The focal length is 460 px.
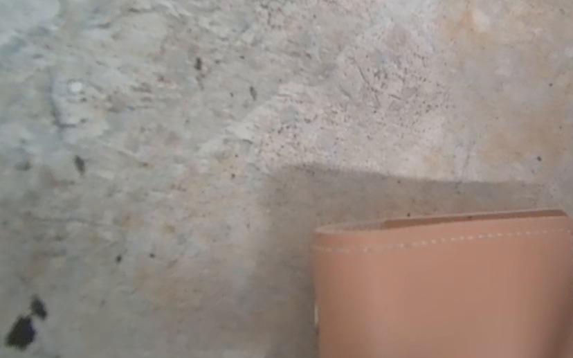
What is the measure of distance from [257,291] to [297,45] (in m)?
0.046

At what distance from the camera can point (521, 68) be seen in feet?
0.369

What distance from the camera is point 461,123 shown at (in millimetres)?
107

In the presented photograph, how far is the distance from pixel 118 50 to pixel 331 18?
0.132 ft

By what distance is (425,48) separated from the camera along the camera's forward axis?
104 mm

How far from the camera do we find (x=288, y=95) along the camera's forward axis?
0.095 m

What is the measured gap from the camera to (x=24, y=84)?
8.3cm

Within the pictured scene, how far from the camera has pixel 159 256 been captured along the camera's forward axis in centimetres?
8.8

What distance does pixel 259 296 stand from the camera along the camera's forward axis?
0.093 m

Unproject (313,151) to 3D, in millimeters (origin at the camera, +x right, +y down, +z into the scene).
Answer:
(6, -5, 96)

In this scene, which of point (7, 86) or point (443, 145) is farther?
point (443, 145)

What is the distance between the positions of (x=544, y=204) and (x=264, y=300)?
0.255 feet

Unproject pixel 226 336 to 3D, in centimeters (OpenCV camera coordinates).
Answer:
(-1.0, 2.7, 9.1)

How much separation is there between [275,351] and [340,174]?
0.035m

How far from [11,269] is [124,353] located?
0.021m

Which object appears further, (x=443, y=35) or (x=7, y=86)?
(x=443, y=35)

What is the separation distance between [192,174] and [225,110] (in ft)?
0.041

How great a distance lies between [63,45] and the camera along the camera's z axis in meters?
0.085

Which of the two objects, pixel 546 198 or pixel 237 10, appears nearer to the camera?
pixel 237 10

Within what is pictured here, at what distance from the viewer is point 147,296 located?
88mm

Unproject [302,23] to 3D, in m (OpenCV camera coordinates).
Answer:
(0.004, -0.030, 0.096)
